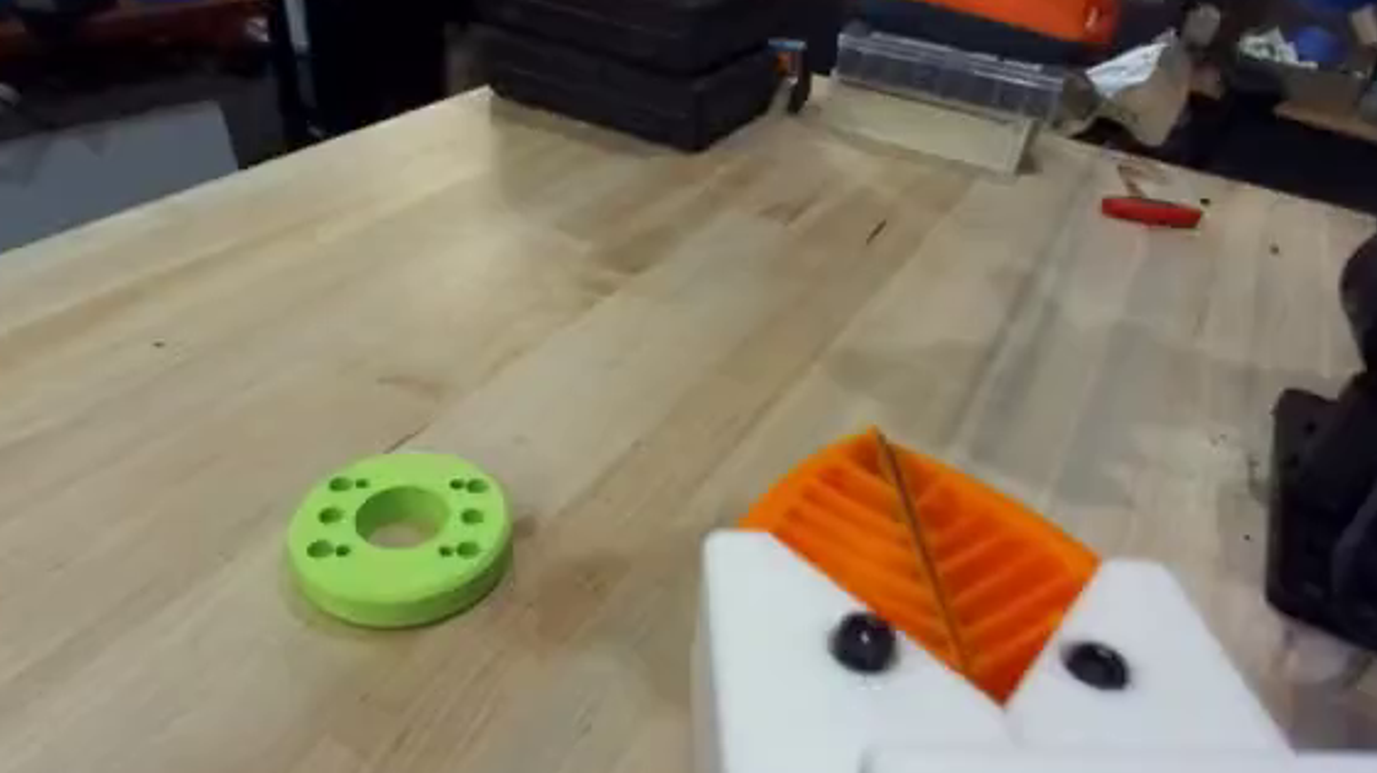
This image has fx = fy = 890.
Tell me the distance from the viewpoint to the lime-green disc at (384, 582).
13.5 in
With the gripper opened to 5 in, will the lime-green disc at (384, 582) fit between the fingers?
yes
